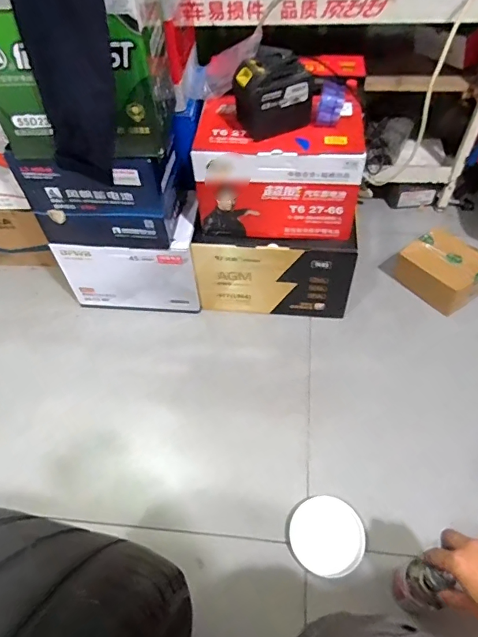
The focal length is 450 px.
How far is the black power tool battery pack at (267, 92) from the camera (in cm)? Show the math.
Edge pixels: (264, 45), (264, 140)
Real size ≈ 15.1 cm
Apparent size = 140 − 45 = 95 px
Distance = focal length × real size / apparent size = 450 × 15.1 / 95 = 71.5 cm
